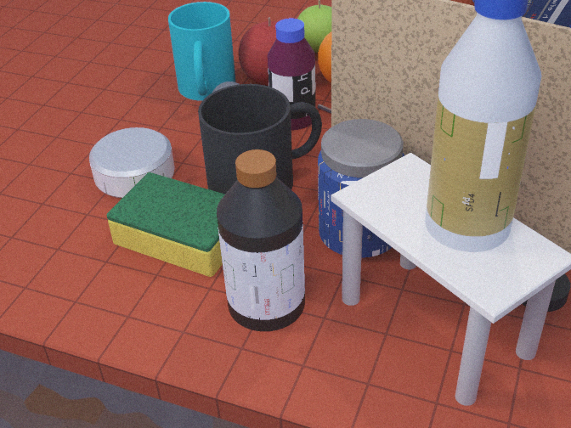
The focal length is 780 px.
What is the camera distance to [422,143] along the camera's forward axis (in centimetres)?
71.3

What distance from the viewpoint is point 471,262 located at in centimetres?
55.2

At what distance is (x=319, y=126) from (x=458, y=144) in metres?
0.299

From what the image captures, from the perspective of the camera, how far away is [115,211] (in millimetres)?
724

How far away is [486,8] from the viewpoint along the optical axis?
46.0 cm

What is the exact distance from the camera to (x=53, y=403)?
1383mm

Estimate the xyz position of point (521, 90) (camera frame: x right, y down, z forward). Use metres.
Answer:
(0.142, -0.075, 0.477)

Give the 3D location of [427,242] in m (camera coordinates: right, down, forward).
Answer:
(0.103, 0.021, 0.569)

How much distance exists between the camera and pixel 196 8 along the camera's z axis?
0.928 metres

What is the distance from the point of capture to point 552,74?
603mm

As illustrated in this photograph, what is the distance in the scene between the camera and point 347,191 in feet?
2.023

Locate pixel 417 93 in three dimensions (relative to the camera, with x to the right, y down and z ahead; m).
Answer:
(0.115, -0.105, 0.685)

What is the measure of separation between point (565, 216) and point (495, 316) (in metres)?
0.196

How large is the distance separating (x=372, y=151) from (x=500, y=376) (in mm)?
207

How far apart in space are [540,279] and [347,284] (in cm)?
17.3

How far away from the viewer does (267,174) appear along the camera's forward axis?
57.5 cm

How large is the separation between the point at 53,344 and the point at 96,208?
177mm

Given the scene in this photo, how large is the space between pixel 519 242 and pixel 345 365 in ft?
0.551
